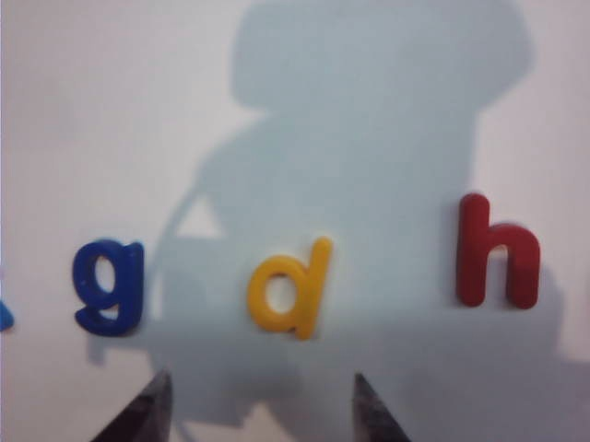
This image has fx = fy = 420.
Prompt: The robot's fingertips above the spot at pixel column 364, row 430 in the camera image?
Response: Yes.

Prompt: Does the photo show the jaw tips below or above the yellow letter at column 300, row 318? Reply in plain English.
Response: In the photo, the jaw tips are below the yellow letter at column 300, row 318.

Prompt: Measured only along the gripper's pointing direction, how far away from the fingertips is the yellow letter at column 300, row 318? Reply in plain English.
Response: The axial distance from the jaws to the yellow letter at column 300, row 318 is 3.3 centimeters.

